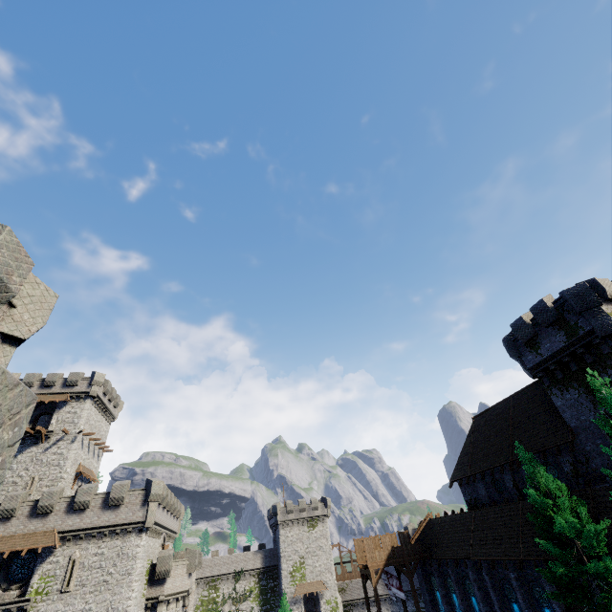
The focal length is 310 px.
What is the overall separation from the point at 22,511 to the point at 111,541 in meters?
8.75

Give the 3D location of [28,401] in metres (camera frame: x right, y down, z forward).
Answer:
(-1.86, 0.64, 2.04)

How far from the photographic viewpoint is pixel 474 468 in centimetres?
2992

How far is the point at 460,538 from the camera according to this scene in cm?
2823

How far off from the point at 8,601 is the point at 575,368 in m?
47.4

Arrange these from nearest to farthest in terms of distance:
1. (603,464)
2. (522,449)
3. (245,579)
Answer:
(522,449)
(603,464)
(245,579)

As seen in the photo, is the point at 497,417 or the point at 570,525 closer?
the point at 570,525

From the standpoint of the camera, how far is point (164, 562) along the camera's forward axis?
31.2 metres

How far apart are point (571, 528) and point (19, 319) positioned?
24785 mm

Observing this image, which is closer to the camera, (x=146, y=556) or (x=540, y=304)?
(x=540, y=304)

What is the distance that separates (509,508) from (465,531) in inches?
235

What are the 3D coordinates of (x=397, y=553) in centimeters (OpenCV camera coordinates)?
(922, 2497, 3091)

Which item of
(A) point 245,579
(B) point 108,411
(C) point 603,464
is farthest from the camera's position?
(A) point 245,579

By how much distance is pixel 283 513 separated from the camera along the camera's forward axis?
5931cm

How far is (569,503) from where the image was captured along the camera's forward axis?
15.9m

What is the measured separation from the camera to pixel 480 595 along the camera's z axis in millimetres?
25078

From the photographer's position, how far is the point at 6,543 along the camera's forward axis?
26.8m

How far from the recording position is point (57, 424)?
38.6m

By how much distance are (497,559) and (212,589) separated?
52489mm

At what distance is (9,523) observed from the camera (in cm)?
2791

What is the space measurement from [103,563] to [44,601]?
4.39 meters

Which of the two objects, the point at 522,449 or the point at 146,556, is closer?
the point at 522,449

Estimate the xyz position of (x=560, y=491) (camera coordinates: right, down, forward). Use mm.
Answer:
(14223, 10327, 17078)
